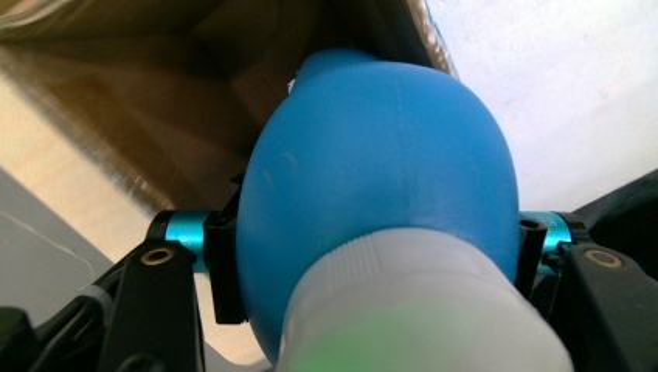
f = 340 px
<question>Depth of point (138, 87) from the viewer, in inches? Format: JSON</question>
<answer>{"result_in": 5}</answer>
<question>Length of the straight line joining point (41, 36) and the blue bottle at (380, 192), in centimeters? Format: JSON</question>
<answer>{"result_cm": 10}</answer>
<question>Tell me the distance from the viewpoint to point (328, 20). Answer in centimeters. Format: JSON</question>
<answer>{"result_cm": 23}</answer>
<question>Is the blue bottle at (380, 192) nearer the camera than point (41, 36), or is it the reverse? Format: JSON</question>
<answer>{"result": "blue bottle at (380, 192)"}</answer>
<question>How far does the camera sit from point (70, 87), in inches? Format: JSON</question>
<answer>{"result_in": 4}</answer>
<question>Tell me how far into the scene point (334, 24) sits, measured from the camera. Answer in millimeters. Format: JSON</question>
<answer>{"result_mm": 228}</answer>
